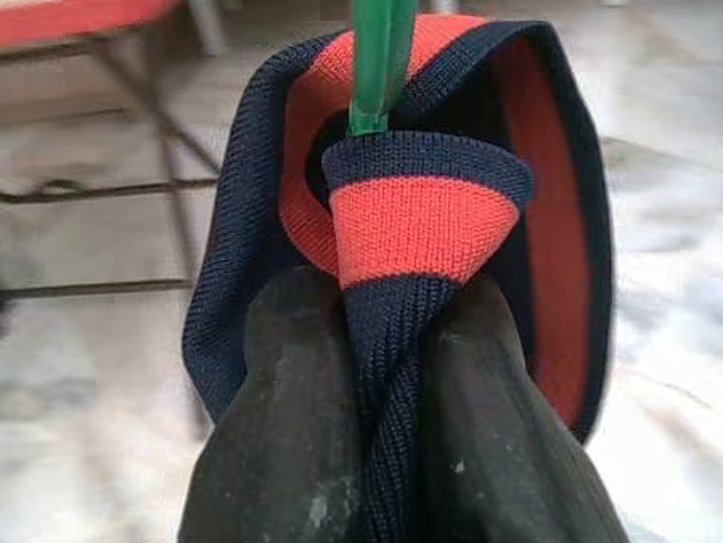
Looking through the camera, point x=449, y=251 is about 72 mm away.
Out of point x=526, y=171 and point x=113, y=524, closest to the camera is point x=526, y=171.
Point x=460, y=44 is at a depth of 86 mm.
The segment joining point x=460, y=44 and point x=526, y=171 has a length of 20 mm.
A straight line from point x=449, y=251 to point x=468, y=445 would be 22 mm long.
